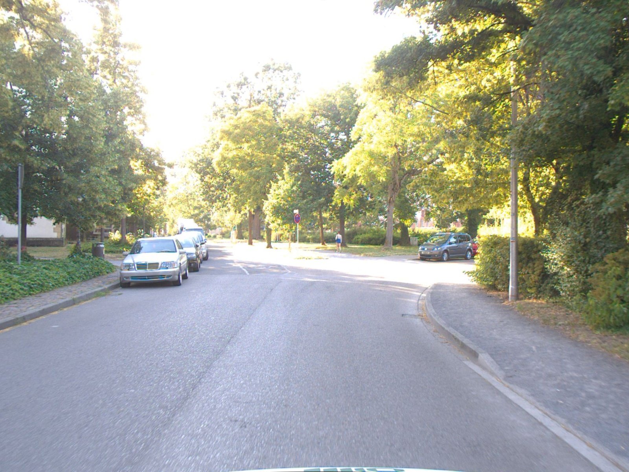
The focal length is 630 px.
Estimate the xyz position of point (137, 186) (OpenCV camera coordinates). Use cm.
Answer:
(-990, -266, 3562)

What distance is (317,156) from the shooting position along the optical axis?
5837 cm

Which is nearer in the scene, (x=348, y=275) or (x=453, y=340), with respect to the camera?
(x=453, y=340)

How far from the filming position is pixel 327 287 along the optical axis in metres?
18.4

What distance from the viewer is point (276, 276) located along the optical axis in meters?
22.9

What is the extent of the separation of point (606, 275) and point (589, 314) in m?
1.30

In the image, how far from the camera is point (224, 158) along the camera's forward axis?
6237 cm

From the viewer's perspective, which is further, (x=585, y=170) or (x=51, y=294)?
(x=51, y=294)

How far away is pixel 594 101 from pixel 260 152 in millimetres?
57033

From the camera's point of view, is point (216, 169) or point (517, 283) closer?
point (517, 283)

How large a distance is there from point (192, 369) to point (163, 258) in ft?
39.8

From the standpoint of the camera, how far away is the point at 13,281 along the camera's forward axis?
14384 millimetres

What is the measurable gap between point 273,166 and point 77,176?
1444 inches

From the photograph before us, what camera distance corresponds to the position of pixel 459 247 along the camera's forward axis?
3976 cm

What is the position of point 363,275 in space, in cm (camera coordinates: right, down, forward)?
(187, 142, 2415)

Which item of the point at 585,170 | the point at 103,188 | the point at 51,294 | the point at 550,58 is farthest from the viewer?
the point at 103,188

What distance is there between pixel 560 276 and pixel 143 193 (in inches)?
1316

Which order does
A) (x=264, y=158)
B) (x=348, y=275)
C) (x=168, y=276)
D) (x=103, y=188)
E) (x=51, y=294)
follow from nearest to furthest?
(x=51, y=294), (x=168, y=276), (x=103, y=188), (x=348, y=275), (x=264, y=158)

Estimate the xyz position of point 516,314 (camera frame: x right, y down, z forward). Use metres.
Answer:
(3.71, 1.37, 11.64)

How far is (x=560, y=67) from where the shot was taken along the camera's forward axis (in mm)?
7457

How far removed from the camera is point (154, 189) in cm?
4160

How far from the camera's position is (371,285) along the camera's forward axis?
1980 centimetres

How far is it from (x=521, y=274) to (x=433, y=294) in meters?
2.67
